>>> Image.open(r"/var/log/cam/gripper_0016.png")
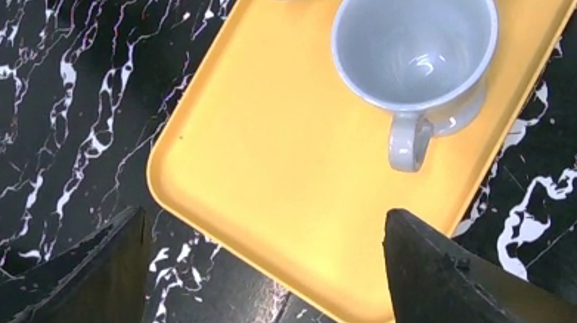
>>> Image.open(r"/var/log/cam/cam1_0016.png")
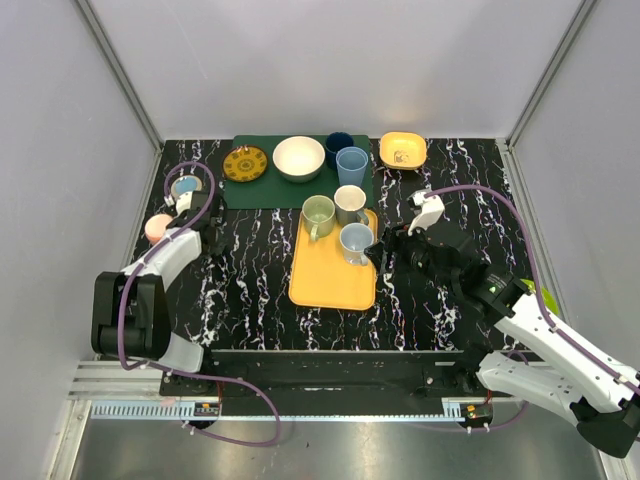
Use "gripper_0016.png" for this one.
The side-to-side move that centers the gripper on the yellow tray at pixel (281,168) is 8 millimeters right.
